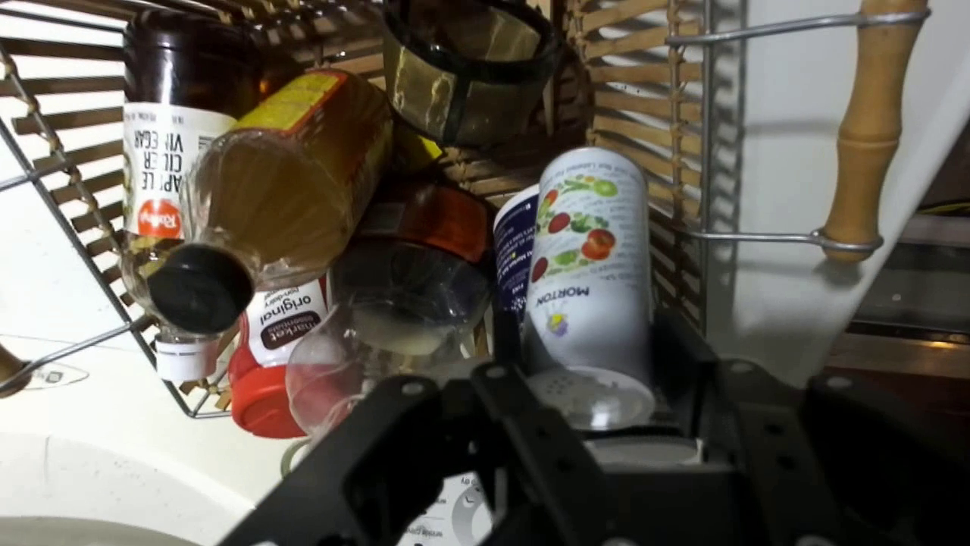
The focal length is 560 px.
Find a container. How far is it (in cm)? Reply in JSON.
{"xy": [587, 304], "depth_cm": 16.1}
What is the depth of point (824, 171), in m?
0.363
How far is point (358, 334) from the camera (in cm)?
28.6
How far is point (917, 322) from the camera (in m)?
1.416
